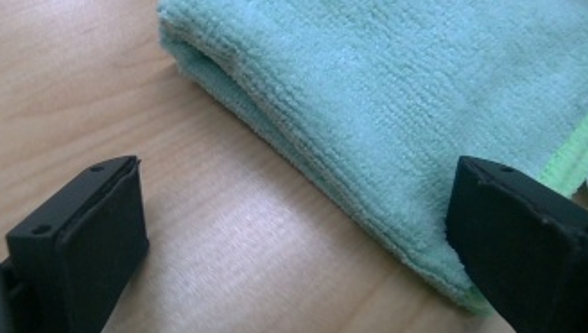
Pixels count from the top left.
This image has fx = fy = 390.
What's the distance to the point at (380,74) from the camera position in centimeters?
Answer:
Estimated at 10.4 cm.
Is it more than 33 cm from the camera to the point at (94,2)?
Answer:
no
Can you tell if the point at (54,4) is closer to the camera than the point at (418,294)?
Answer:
no
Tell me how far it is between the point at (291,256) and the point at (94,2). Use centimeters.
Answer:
~11.4 cm
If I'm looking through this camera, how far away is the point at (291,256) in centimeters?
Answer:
Estimated at 10.1 cm.
